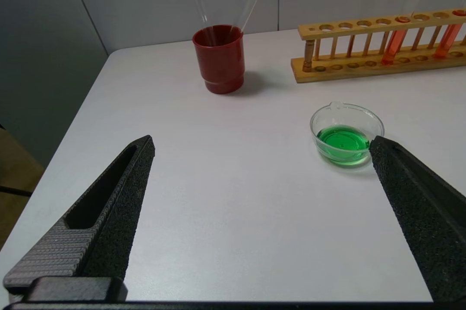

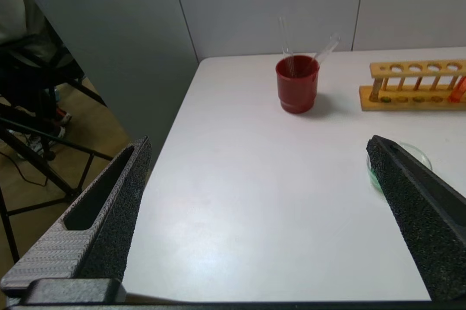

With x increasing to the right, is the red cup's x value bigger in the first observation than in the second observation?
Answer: no
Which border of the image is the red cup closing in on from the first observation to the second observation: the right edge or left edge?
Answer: right edge
